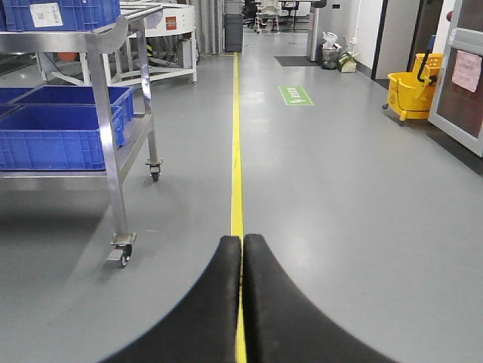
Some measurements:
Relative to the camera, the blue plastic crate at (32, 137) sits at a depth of 124.3 cm.
